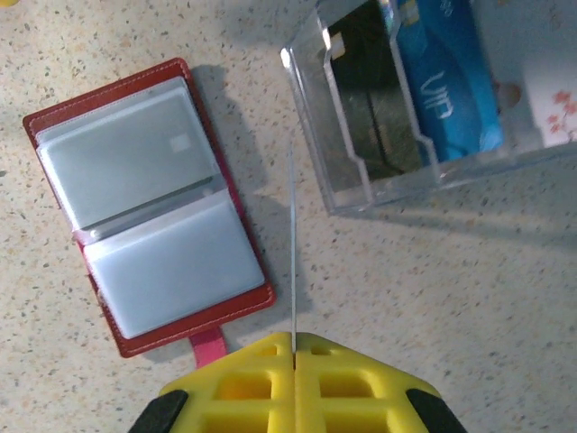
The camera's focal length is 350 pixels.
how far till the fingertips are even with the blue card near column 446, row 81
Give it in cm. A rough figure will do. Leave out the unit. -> 11
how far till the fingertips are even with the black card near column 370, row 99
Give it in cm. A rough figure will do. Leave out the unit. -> 12
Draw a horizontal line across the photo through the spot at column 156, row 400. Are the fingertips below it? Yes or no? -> No.
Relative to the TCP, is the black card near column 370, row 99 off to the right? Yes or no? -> Yes.
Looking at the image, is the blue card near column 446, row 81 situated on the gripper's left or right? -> right
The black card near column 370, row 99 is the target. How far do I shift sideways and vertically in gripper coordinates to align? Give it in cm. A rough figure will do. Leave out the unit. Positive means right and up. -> 4, 5
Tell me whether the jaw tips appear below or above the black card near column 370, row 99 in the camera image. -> Below.
